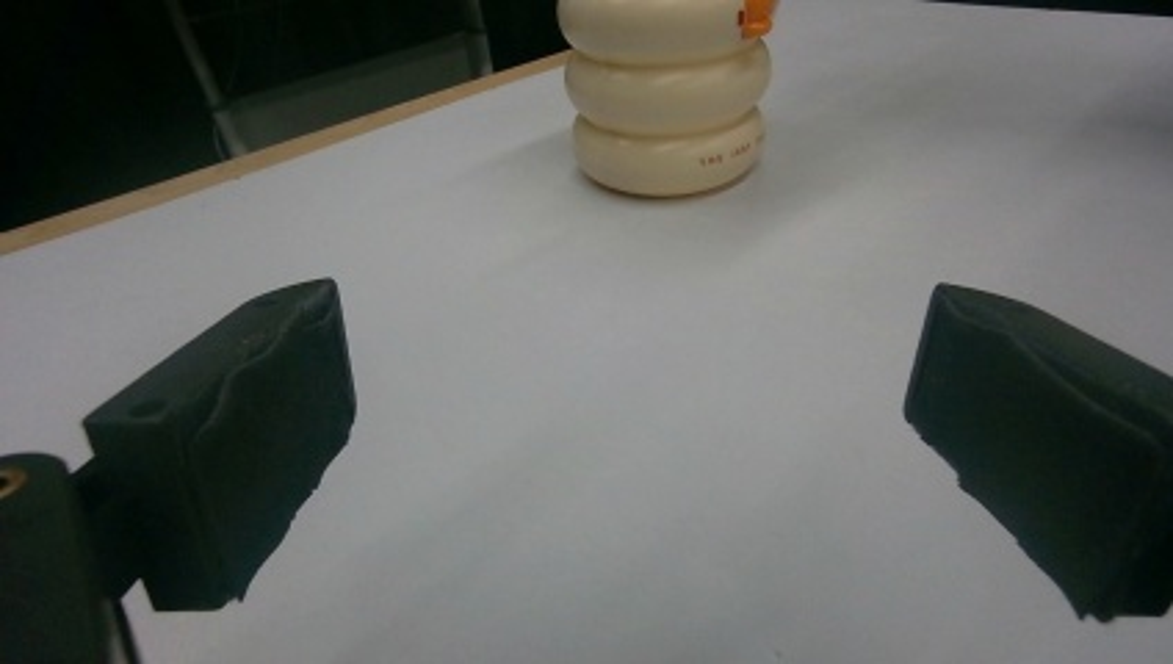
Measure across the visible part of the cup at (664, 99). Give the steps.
Physical size ≈ 9.1 cm
Edge pixels: (571, 99), (759, 99)
Apparent size = 759 - 571 = 188 px
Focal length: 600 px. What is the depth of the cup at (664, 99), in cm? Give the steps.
Depth = focal length * physical size / apparent size = 600 * 9.1 / 188 = 29.0 cm
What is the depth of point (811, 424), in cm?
19.0
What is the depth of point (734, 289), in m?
0.248
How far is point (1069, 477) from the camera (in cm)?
6.5
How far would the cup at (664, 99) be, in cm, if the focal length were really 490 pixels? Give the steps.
Depth = focal length * physical size / apparent size = 490 * 9.1 / 188 = 23.7 cm
